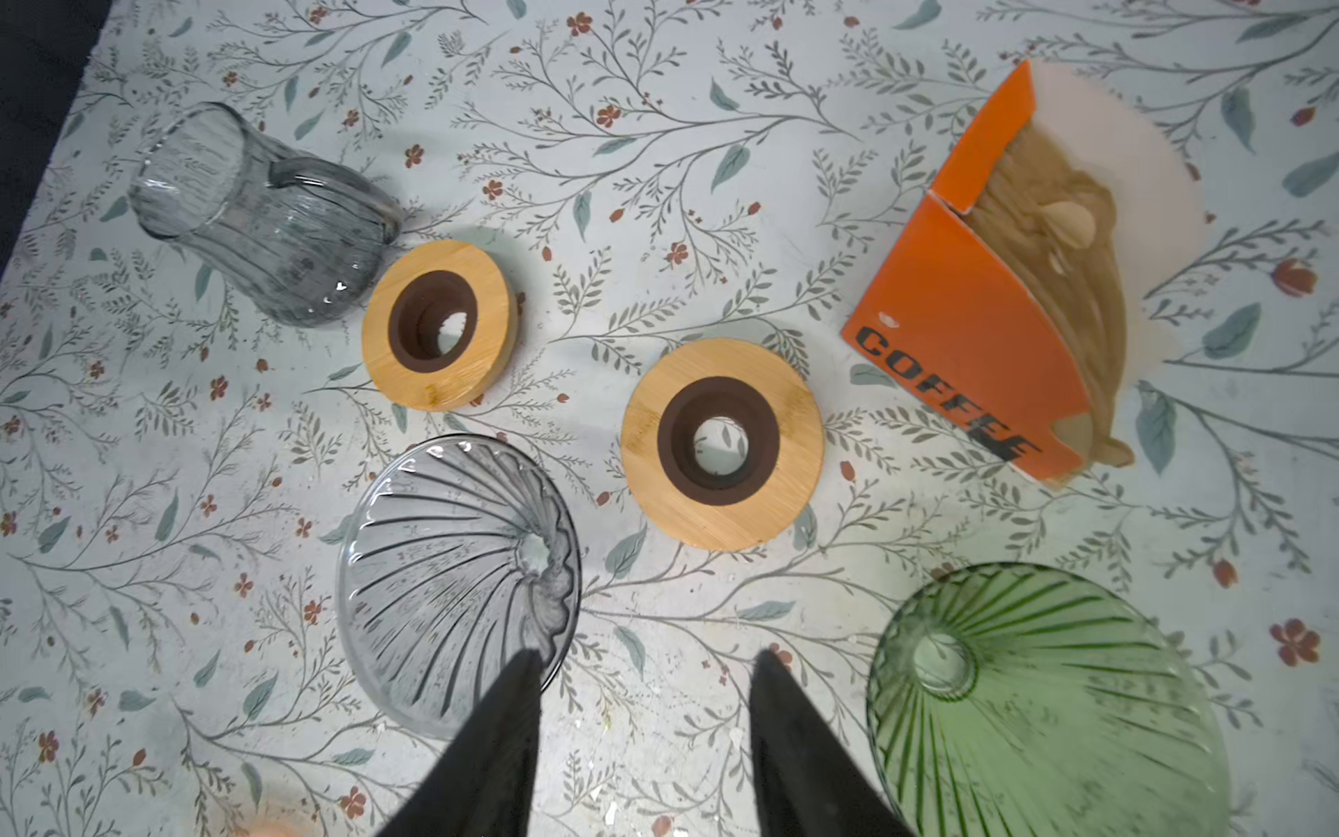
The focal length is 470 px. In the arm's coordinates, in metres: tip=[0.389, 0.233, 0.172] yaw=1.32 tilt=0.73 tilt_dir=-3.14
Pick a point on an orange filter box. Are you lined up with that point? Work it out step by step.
Orange filter box: at (950, 323)
Spot straight below the gripper: (709, 583)
Gap right in the picture ≈ 0.101 m
Gap up in the picture ≈ 0.096 m
Picture right, in the arm's axes = (cos(yaw), sin(yaw)) = (cos(1.32), sin(1.32)) = (0.248, 0.969)
Picture up, in the arm's axes = (-sin(yaw), cos(yaw)) = (-0.969, 0.248)
Move = gap right × picture right + gap up × picture up = 0.101 × (0.248, 0.969) + 0.096 × (-0.969, 0.248) = (-0.068, 0.122) m
Target = tip + move = (0.389, 0.233) + (-0.068, 0.122) = (0.321, 0.355) m
Distance to move = √((-0.068)² + 0.122²) = 0.140 m
Lined up (within 0.02 m)? 0.140 ≥ 0.02, so no
